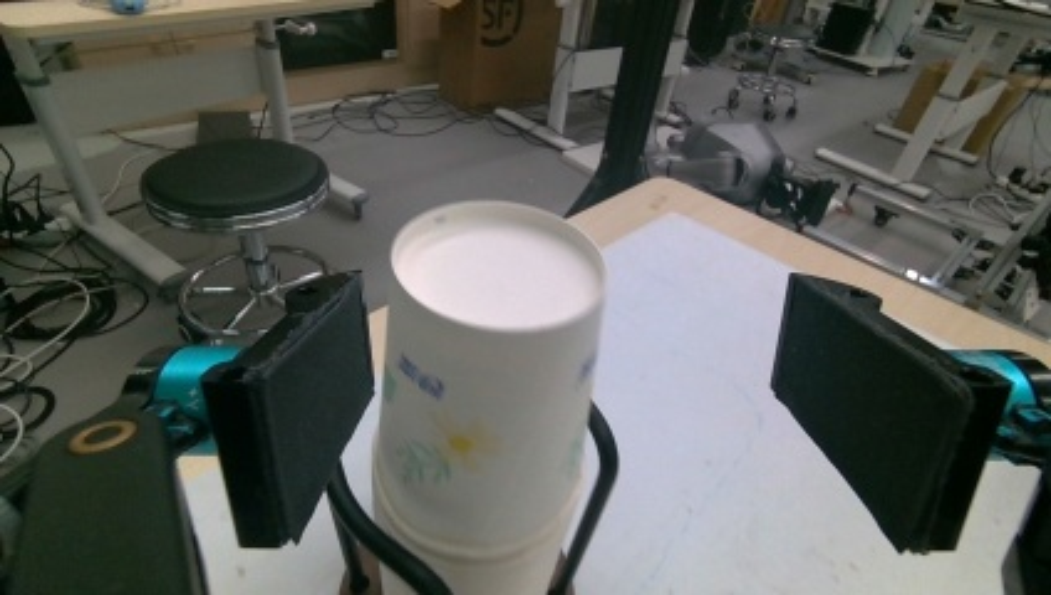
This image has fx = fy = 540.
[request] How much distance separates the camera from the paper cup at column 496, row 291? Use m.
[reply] 0.130 m
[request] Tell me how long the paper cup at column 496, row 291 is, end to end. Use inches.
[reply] 3.8 in
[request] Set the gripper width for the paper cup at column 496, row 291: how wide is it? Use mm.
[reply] 53 mm
